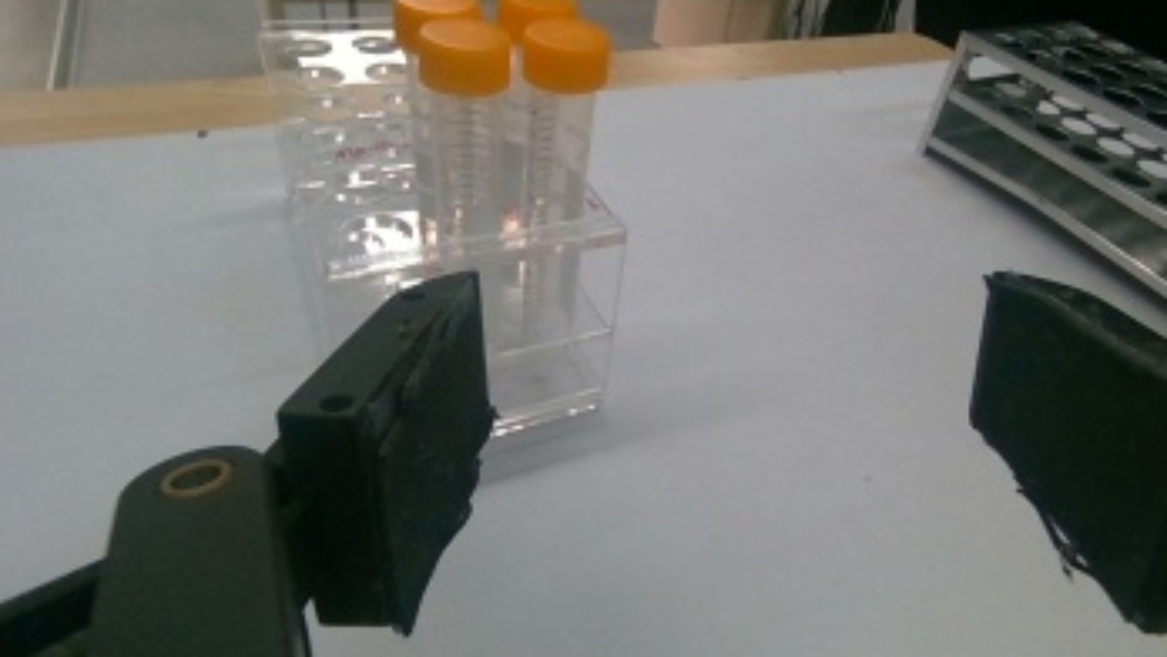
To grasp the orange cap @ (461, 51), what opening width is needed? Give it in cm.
2.0 cm
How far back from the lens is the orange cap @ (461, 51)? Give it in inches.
6.2 in
